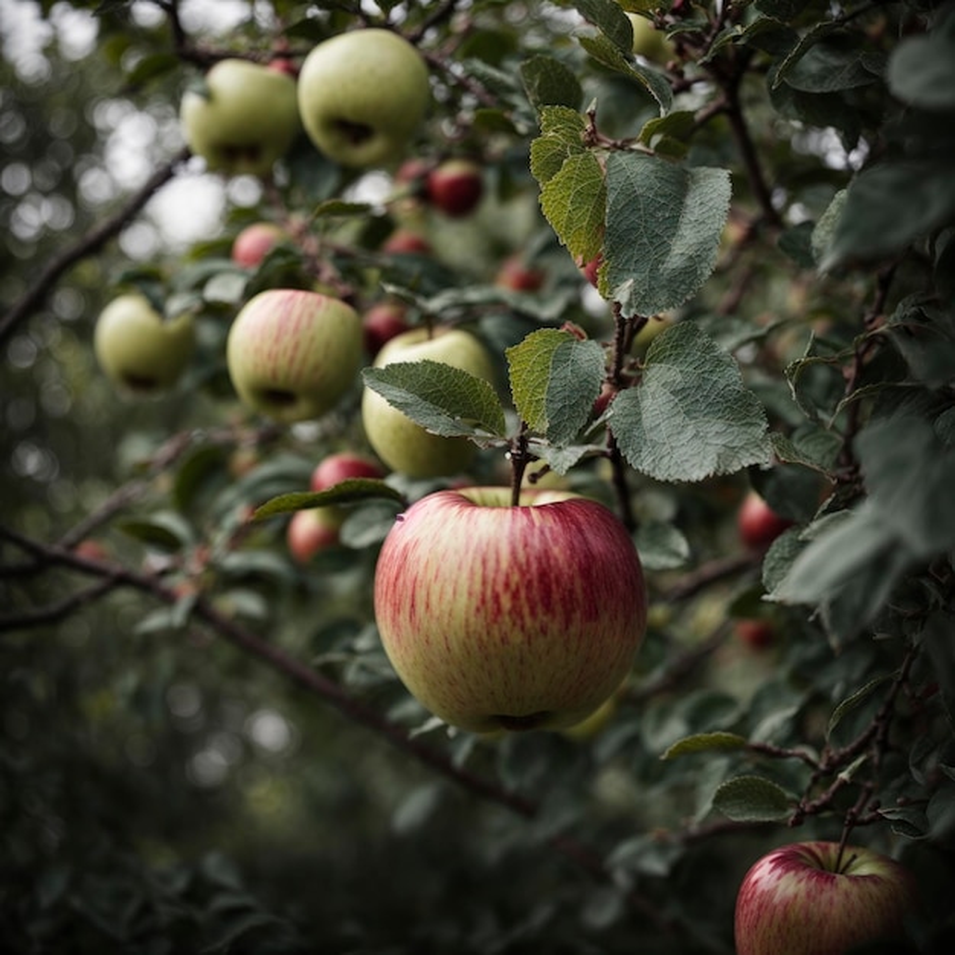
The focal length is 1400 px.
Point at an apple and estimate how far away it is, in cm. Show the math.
Position in the image: (508, 606)
Endpoints: (374, 588), (643, 624)
Apparent span = sqrt((643 - 374)^2 + (624 - 588)^2) = 271 px
Real span: about 8.0 cm
Depth = focal length * real span / apparent span = 1400 * 8.0 / 271 = 41.3 cm
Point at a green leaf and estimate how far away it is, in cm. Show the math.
Position in the image: (661, 231)
Endpoints: (644, 315), (673, 163)
Apparent span = sqrt((673 - 644)^2 + (315 - 163)^2) = 155 px
Real span: about 4.5 cm
Depth = focal length * real span / apparent span = 1400 * 4.5 / 155 = 40.6 cm
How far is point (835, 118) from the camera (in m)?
0.475
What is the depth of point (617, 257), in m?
0.412
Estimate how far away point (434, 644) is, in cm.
41.4
